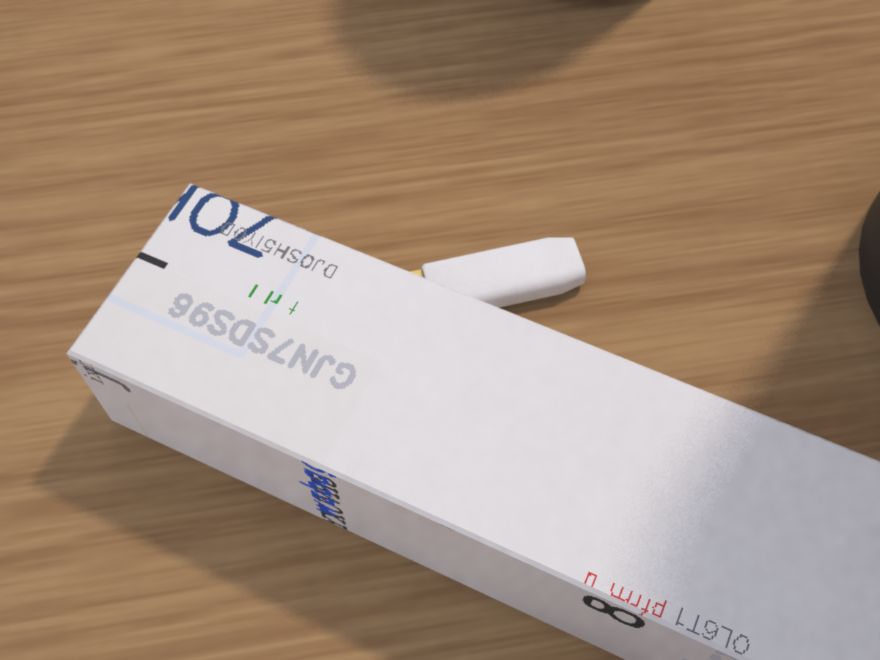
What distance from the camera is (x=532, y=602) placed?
214mm

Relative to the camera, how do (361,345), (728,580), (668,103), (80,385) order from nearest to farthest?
(728,580) → (361,345) → (80,385) → (668,103)

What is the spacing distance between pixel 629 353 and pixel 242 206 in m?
0.10

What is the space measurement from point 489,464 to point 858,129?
0.522 feet

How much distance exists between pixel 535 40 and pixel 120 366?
16.0cm

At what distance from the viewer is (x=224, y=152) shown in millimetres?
284

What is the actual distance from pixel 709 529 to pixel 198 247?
121 mm

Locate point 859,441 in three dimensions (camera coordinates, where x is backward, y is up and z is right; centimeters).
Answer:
(-24.3, -2.6, 9.8)

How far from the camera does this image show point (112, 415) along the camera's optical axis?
241 mm

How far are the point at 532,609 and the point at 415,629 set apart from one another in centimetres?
2.6

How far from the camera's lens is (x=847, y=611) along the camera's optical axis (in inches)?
7.43

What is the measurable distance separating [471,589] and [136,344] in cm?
8.9

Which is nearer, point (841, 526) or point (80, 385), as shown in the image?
point (841, 526)

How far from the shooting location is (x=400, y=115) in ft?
0.95

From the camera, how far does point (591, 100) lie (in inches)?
11.54

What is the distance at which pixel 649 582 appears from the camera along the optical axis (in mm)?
191

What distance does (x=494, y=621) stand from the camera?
0.732ft

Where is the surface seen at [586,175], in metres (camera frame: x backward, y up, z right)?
(-0.280, 0.042, 0.039)

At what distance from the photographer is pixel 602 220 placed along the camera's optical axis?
10.76 inches

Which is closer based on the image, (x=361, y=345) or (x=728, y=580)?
(x=728, y=580)

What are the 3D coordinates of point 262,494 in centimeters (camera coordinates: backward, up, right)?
(-23.7, -3.7, -4.0)

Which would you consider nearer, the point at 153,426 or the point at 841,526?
the point at 841,526

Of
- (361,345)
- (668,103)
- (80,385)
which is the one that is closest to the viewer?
(361,345)
